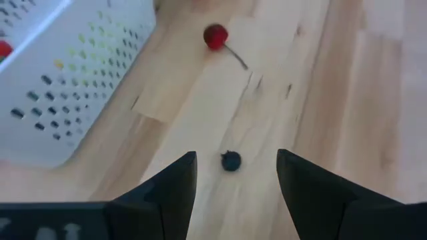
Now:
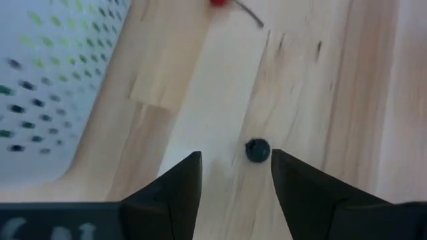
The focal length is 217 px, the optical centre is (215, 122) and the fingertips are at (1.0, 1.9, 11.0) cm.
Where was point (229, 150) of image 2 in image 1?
[208, 160]
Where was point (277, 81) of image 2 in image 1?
[254, 110]
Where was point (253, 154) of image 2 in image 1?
[227, 163]
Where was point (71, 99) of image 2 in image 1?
[85, 101]
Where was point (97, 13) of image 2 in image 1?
[121, 42]
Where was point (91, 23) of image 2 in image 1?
[115, 48]
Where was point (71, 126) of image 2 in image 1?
[80, 123]
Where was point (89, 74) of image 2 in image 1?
[104, 84]
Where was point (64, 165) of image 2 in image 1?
[66, 154]
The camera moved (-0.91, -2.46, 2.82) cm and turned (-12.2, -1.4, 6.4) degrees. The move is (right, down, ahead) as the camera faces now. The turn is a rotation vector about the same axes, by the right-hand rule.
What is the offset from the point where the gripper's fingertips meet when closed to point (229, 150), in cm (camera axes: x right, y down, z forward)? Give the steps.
Same point in image 1: (208, 160)
Lens distortion: small
Corrected for the turn = (208, 160) rotated by (12.2, 1.4, -6.4) degrees = (215, 114)
Parallax in y = 114 - 150 = -36 px
Pixels from centre = 114 - 122 = -8 px
Depth = (focal length * move down - pixels from centre * move ahead) / parallax = (217 * (-2.46) - (-8) * 2.82) / (-36) = (-533.82 - (-22.56)) / (-36) = -511.26 / (-36) = 14.2 cm
Right of the camera = (x - centre x) * depth / focal length = (229 - 215) * 14.2 / 217 = 0.9 cm
Down from the camera = (y - centre y) * depth / focal length = (150 - 122) * 14.2 / 217 = 1.8 cm
Offset = (right, down, depth) - fingertips = (0.9, 1.8, 14.2) - (1.0, 1.9, 11.0) = (-0.1, -0.1, 3.2) cm
Would the fingertips close on that exact spot? no
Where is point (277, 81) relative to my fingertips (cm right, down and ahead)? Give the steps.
Same point in image 1: (254, 110)
Lens distortion: small
Corrected for the turn = (254, 110) rotated by (12.2, 1.4, -6.4) degrees = (257, 57)
Parallax in y = 57 - 81 = -24 px
Pixels from centre = 57 - 122 = -65 px
Depth = (focal length * move down - pixels from centre * move ahead) / parallax = (217 * (-2.46) - (-65) * 2.82) / (-24) = (-533.82 - (-183.3)) / (-24) = -350.52 / (-24) = 14.6 cm
Right of the camera = (x - centre x) * depth / focal length = (277 - 215) * 14.6 / 217 = 4.2 cm
Down from the camera = (y - centre y) * depth / focal length = (81 - 122) * 14.6 / 217 = -2.8 cm
Offset = (right, down, depth) - fingertips = (4.2, -2.8, 14.6) - (1.0, 1.9, 11.0) = (3.2, -4.7, 3.6) cm
Would the fingertips close on that exact spot? no
